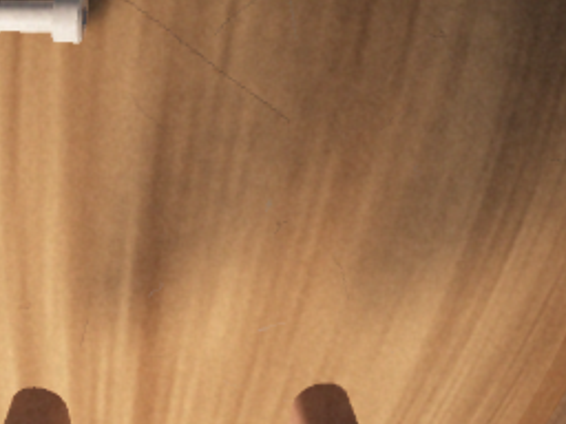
What's the camera's distance to the bolt at (12, 16)? Tell me briefly. Answer: Looks like 7.5 centimeters.
What's the camera's distance to the spot at pixel (525, 107)? Tell me briefly. Answer: Looks like 11.1 centimeters.
What's the camera's distance to the spot at pixel (533, 153)? Tell me briefly. Answer: Looks like 11.6 centimeters.
What's the camera's distance to the spot at pixel (82, 394)? Tell me briefly. Answer: Looks like 11.8 centimeters.
What's the camera's distance to the spot at pixel (222, 255)? Tell me briefly. Answer: Looks like 11.0 centimeters.
What's the camera's distance to the spot at pixel (359, 113)? Tell me briefly. Answer: Looks like 10.4 centimeters.
How far is the spot at pixel (206, 151) from where the picture was taken? Tell me briefly. Answer: I'd estimate 10.0 centimeters.
At what distance from the camera does the spot at pixel (244, 151) appear? Tell me briefly. Answer: Somewhere near 10.2 centimeters.
